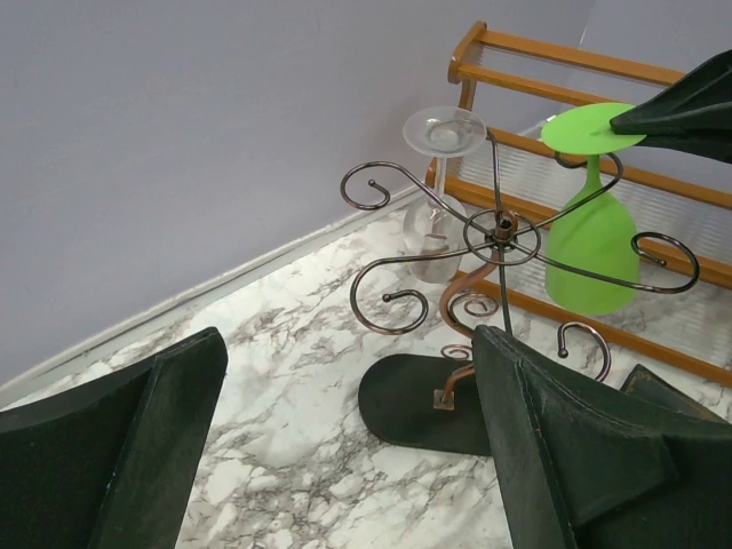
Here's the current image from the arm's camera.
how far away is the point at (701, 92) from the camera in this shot It's 11.5 inches away.
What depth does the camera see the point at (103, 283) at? Somewhere near 23.7 inches.
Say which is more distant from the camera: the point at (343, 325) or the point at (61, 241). I'd go with the point at (343, 325).
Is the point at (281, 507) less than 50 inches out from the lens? Yes.
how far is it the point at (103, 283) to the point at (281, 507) Around 14.8 inches, point to point.
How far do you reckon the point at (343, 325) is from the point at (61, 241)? The distance is about 14.6 inches.
